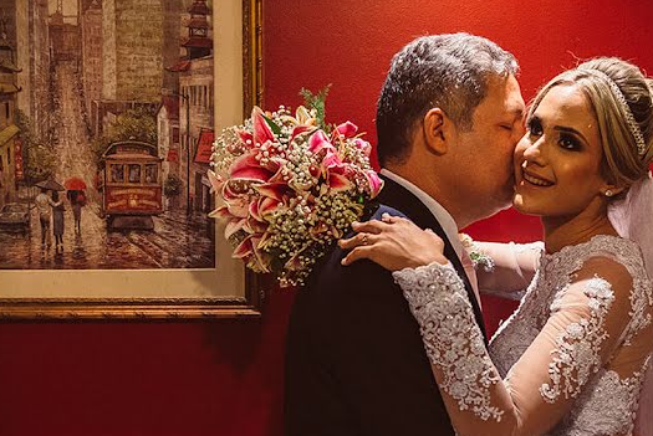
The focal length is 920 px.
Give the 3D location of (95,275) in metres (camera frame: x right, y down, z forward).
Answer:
(-0.67, 0.17, 2.65)

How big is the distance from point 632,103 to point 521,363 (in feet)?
2.20

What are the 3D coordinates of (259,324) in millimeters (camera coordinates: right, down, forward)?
(-199, 316, 2714)

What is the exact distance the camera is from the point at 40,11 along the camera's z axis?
261cm

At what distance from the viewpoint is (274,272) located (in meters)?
2.30

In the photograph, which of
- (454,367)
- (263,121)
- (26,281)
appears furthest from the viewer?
(26,281)

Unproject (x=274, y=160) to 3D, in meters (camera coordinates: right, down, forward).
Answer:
(-0.12, -0.14, 2.18)

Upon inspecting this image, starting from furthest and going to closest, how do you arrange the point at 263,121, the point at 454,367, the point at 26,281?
1. the point at 26,281
2. the point at 263,121
3. the point at 454,367

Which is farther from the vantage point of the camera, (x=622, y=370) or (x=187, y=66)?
(x=187, y=66)

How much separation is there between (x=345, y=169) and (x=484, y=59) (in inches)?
16.1

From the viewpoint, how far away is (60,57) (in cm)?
262

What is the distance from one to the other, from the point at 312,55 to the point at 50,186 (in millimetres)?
846

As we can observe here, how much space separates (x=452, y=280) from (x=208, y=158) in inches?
39.2

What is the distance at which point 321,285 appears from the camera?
2.03m

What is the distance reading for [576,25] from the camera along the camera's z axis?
2716mm

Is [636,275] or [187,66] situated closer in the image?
[636,275]

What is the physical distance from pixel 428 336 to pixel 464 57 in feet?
2.16

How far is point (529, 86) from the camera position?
2.72m

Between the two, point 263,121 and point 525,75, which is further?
point 525,75

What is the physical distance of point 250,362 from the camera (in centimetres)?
271

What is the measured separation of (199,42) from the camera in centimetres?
263

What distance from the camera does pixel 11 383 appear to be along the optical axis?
8.80 ft

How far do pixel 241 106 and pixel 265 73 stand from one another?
12cm
